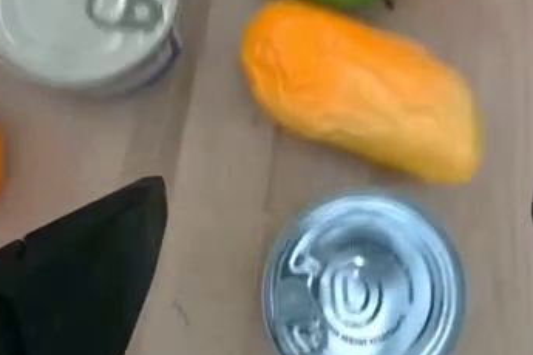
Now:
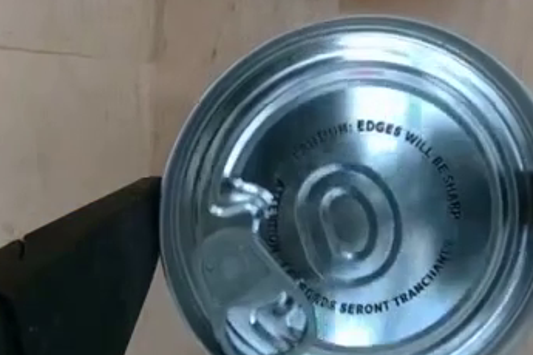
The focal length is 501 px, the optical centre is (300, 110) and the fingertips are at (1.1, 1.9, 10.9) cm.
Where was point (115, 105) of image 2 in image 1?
[242, 231]
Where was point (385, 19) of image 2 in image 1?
[380, 194]
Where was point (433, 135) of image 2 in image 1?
[400, 251]
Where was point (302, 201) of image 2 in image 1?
[333, 277]
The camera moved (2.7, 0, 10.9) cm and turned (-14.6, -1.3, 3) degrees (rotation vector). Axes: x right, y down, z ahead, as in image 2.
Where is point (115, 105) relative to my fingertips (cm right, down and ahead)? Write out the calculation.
Same point in image 1: (242, 231)
Lens distortion: small
With the camera's turn undone = (242, 231) rotated by (14.6, 1.3, -3) degrees = (258, 103)
Disparity in x = 258 - 115 = 143 px
Pixels from centre = 258 - 300 = -42 px
Depth = (focal length * move right - pixels from centre * move ahead) / disparity = (501 * 2.7 - (-42) * 10.9) / 143 = (1352.7 - (-457.8)) / 143 = 1810.5 / 143 = 12.7 cm
Right of the camera = (x - centre x) * depth / focal length = (115 - 300) * 12.7 / 501 = -4.7 cm
Down from the camera = (y - centre y) * depth / focal length = (105 - 110) * 12.7 / 501 = -0.1 cm
From the fingertips = (right, down, depth) - fingertips = (-4.7, -0.1, 12.7) - (1.1, 1.9, 10.9) = (-5.8, -2.0, 1.8) cm
Between the fingers? no
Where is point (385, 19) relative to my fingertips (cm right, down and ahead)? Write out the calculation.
Same point in image 1: (380, 194)
Lens distortion: too large to triangulate
Estimated depth ~ 10.2 cm
Right of the camera = (x - centre x) * depth / focal length = (385 - 300) * 10.2 / 501 = 1.7 cm
Down from the camera = (y - centre y) * depth / focal length = (19 - 110) * 10.2 / 501 = -1.9 cm
From the fingertips = (right, down, depth) - fingertips = (1.7, -1.9, 10.2) - (1.1, 1.9, 10.9) = (0.6, -3.8, -0.7) cm
Between the fingers? no
